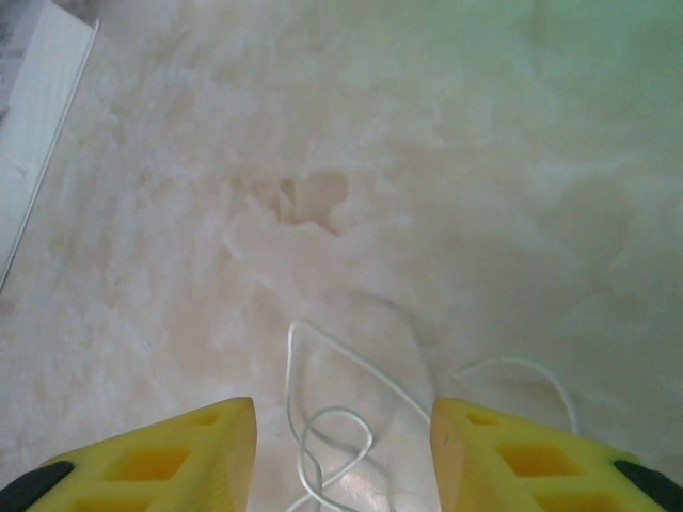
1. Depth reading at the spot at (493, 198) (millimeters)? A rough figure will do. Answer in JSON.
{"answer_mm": 135}
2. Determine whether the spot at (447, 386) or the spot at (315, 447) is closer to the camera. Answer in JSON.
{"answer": "spot at (447, 386)"}
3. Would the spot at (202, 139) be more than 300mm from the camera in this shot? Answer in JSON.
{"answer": false}
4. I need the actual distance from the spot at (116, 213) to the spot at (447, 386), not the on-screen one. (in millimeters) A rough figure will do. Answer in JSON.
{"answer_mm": 248}
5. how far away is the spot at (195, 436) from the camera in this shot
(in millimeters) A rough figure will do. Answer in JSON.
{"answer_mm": 72}
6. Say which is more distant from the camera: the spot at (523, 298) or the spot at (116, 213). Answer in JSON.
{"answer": "spot at (116, 213)"}
